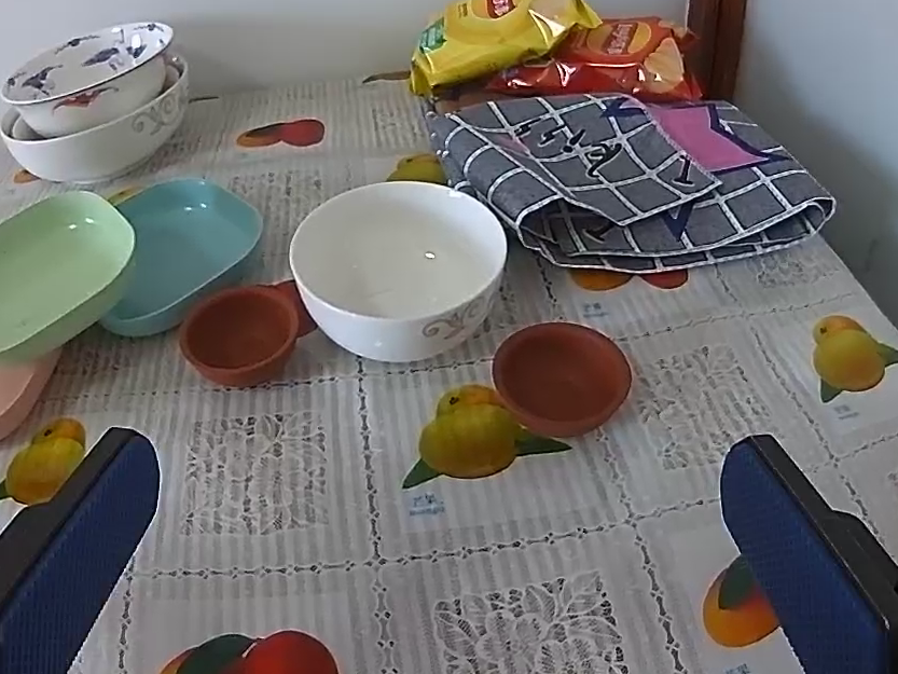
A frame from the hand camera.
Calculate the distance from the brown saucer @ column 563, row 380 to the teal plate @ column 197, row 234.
Somewhere around 0.287m.
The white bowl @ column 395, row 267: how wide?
0.118m, roughly.
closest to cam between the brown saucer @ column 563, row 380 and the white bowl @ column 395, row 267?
the brown saucer
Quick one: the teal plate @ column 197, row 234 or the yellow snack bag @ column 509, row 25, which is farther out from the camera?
The yellow snack bag sits farther back.
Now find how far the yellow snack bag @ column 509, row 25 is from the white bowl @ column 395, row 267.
It comes to 0.277m.
